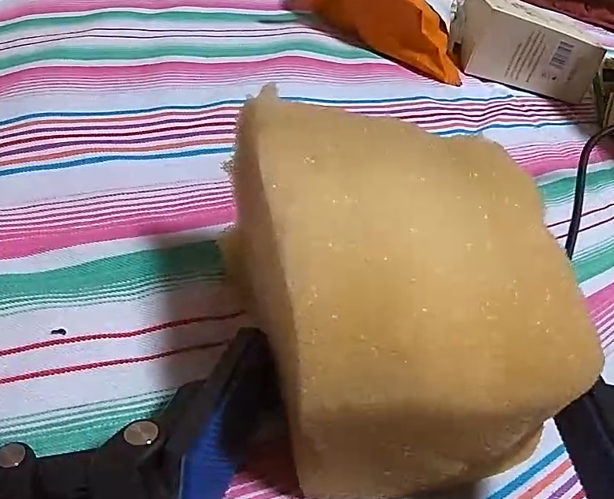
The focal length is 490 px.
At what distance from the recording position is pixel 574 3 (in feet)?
1.734

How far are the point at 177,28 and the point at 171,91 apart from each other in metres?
0.070

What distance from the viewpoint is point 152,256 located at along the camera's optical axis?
14.3 centimetres

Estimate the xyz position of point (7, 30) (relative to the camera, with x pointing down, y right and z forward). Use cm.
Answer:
(-11.2, -17.3, 21.2)

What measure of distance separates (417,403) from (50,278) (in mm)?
108

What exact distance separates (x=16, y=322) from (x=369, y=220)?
0.329 feet

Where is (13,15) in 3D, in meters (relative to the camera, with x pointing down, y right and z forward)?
(-0.128, -0.182, 0.224)

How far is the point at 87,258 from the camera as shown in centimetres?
13.6

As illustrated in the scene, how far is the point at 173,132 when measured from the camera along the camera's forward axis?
185 millimetres

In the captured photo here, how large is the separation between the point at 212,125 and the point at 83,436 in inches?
5.21

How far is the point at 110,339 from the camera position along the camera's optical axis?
12.1 cm

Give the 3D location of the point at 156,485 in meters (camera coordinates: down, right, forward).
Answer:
(0.041, -0.028, 0.074)

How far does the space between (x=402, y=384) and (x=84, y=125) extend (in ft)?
0.526

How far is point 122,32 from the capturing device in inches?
9.10

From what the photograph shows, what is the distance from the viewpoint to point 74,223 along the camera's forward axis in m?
0.144

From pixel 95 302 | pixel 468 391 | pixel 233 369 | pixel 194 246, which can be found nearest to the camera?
pixel 468 391

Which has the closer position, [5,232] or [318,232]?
[318,232]

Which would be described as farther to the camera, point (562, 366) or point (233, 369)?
point (233, 369)

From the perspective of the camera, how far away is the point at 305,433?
3.33 inches

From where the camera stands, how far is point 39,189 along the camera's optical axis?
0.149 meters

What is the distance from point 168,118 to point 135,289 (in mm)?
87

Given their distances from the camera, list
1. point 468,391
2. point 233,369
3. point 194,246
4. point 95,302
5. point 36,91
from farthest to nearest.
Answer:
point 36,91 > point 194,246 > point 95,302 > point 233,369 > point 468,391
